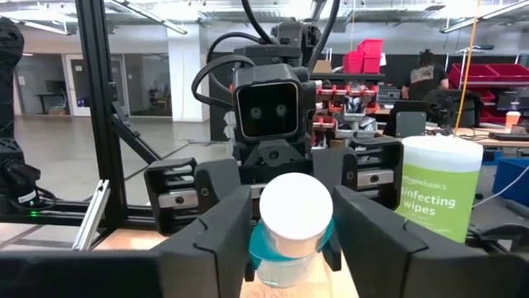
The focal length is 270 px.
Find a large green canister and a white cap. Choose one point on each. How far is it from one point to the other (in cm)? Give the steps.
Large green canister: at (441, 162), depth: about 36.8 cm
White cap: at (296, 201), depth: about 8.6 cm
Difference in the image plane: about 23.3 cm
Depth difference = 36.8 - 8.6 = 28.2 cm
Straight-line distance = sqrt(difference in the image plane^2 + depth difference^2) = sqrt(23.3^2 + 28.2^2) = 36.6 cm
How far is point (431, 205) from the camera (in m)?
0.384
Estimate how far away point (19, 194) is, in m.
0.571
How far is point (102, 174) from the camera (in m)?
0.528
